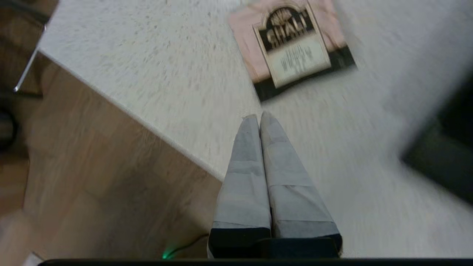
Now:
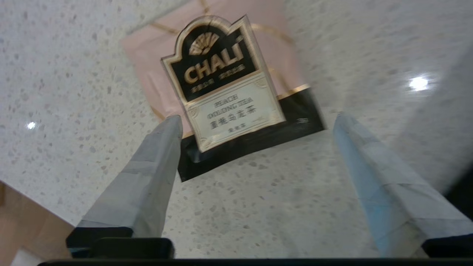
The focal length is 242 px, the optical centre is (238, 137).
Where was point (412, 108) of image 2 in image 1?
[411, 61]
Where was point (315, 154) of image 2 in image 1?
[348, 90]
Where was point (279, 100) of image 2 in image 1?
[328, 53]
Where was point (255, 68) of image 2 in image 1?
[314, 33]
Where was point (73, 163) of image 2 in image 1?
[182, 97]
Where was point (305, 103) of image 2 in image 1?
[343, 54]
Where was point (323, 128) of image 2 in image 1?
[355, 70]
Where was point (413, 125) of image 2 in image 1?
[412, 72]
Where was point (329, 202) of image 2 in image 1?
[357, 124]
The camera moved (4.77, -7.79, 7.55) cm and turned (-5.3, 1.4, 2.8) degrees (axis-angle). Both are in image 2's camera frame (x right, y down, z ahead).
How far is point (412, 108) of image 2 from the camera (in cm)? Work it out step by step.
In image 1: (411, 61)
Lens distortion: small
Without the rotation = (411, 61) rotated by (5.3, -1.4, -2.8) degrees = (404, 29)
Disparity in y = 29 - 108 = -79 px
Pixels from centre = 29 - 137 = -108 px
Depth = (focal length * move down - pixels from centre * move ahead) / disparity = (242 * (-7.79) - (-108) * 7.55) / (-79) = (-1885.18 - (-815.4)) / (-79) = -1069.78 / (-79) = 13.5 cm
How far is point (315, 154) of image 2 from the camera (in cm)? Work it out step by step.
In image 1: (348, 90)
Lens distortion: small
Without the rotation = (348, 90) rotated by (5.3, -1.4, -2.8) degrees = (340, 62)
Disparity in y = 62 - 154 = -92 px
Pixels from centre = 62 - 137 = -75 px
Depth = (focal length * move down - pixels from centre * move ahead) / disparity = (242 * (-7.79) - (-75) * 7.55) / (-92) = (-1885.18 - (-566.25)) / (-92) = -1318.93 / (-92) = 14.3 cm
